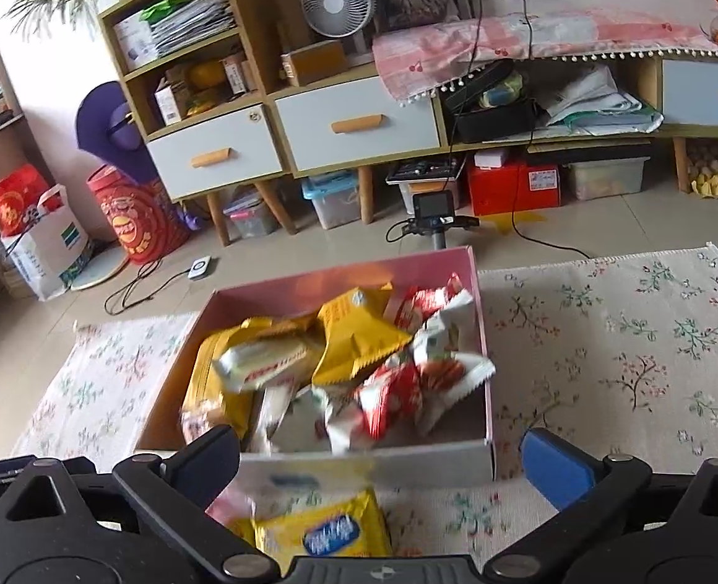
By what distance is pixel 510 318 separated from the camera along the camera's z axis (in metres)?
0.364

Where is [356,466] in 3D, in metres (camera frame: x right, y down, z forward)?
(-0.002, 0.100, 0.251)

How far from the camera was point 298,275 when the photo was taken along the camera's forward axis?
1.365 ft

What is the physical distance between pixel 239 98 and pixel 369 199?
431mm

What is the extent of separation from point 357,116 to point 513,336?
2.656 feet

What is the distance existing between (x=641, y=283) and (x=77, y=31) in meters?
1.677

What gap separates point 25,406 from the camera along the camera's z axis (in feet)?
3.439

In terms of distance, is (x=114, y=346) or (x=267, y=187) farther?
(x=267, y=187)

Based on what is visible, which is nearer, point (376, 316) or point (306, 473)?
point (306, 473)

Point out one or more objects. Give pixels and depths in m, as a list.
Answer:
- shiny yellow packet [321, 528]: 0.235 m

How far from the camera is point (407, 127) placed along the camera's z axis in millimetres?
1014

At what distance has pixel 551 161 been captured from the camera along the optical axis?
1001 mm

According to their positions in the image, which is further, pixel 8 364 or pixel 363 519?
pixel 8 364

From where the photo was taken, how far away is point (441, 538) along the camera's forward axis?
234 mm

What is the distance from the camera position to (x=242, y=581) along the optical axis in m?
0.052

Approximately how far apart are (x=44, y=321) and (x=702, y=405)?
181.1cm

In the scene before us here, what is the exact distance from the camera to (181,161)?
114.3 centimetres

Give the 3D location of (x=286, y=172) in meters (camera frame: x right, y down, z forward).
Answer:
(-0.184, -0.304, 1.134)
